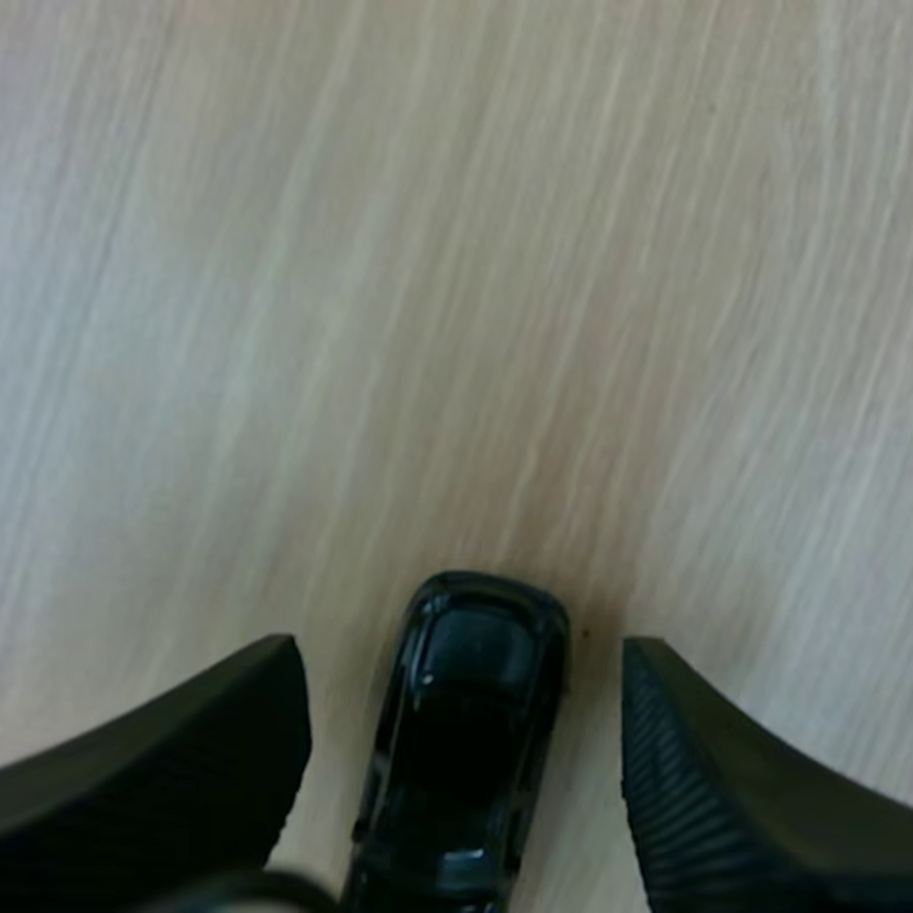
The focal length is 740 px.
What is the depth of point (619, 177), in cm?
12.8
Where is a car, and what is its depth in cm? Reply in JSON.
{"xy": [468, 742], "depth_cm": 11.2}
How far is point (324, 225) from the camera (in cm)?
12.8
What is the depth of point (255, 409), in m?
0.130
